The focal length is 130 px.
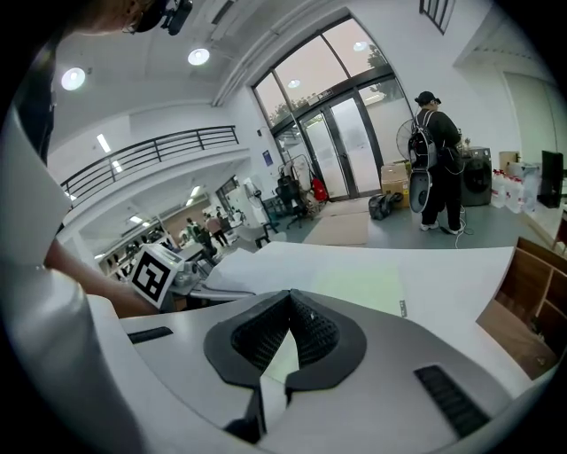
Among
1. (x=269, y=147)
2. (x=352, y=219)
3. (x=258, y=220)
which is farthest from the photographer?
(x=258, y=220)

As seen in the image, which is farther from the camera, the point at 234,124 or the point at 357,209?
the point at 234,124

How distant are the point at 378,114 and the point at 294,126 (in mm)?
2079

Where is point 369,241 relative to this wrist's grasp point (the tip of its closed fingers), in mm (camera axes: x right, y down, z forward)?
(1059, 167, 1515)

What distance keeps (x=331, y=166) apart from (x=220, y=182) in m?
4.587

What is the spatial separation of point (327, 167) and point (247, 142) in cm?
271.4

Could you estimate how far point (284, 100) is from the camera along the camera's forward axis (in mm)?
2816

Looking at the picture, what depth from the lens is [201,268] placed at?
2809mm

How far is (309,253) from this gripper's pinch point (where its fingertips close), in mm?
473

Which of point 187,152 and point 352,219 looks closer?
point 352,219

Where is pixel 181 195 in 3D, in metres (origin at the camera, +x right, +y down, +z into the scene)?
(-4.252, -1.150, 4.267)

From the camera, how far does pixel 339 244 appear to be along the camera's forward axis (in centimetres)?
184.4

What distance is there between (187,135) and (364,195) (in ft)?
16.681

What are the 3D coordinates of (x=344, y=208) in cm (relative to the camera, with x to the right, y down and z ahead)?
(119.6, -36.5, 286.2)

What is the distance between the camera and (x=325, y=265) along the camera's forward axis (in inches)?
17.91

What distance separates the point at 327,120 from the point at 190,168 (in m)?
3.558

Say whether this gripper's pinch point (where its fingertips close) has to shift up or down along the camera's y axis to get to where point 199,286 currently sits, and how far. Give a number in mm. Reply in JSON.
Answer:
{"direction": "down", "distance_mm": 45}

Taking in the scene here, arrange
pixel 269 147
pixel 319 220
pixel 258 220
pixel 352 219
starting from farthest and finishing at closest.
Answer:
pixel 258 220, pixel 269 147, pixel 319 220, pixel 352 219

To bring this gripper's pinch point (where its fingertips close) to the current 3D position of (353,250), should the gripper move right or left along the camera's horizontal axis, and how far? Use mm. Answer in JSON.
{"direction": "right", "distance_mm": 242}

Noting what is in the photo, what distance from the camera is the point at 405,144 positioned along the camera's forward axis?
1639mm

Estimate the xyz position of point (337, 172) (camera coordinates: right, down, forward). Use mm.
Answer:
(1180, -1317, 3111)

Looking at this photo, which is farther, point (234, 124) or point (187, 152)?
point (234, 124)

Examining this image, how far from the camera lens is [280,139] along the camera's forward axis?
3.530 meters

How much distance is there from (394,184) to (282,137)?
3.163 metres

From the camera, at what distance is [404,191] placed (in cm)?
176.3

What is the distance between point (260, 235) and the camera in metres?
1.674

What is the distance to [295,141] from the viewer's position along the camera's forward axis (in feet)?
10.875
